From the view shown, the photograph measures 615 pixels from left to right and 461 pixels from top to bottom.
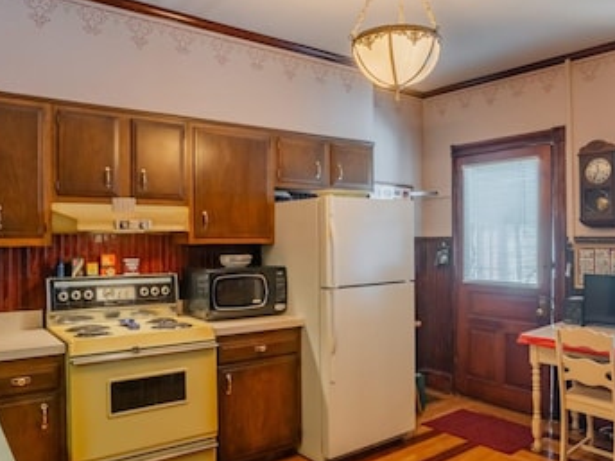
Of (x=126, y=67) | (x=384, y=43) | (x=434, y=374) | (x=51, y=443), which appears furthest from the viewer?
(x=434, y=374)

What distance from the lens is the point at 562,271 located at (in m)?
3.99

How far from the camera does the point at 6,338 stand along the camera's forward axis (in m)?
2.95

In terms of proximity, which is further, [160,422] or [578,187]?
[578,187]

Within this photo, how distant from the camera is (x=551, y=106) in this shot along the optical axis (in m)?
4.12

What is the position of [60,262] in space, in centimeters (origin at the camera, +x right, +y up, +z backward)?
(-140, -19, -334)

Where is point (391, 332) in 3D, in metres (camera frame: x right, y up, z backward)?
(0.56, -0.67, -3.65)

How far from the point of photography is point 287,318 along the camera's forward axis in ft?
11.6

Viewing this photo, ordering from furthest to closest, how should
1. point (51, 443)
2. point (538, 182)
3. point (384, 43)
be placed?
point (538, 182), point (51, 443), point (384, 43)

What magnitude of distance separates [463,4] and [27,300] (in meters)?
2.96

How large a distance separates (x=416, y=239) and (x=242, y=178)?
6.60ft

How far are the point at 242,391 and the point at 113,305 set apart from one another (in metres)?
0.92

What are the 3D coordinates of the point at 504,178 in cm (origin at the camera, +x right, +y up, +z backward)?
(159, 41, -444)

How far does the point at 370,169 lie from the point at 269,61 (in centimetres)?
108

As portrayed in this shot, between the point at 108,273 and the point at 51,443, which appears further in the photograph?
the point at 108,273

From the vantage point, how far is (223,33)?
12.0ft

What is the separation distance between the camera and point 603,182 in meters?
3.74

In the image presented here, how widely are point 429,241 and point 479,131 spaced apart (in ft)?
3.43

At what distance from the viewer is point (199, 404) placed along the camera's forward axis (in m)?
3.09

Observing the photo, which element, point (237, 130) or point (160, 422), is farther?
point (237, 130)

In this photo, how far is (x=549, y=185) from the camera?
4.12 metres

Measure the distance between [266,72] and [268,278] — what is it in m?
1.38

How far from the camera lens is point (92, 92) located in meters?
3.24
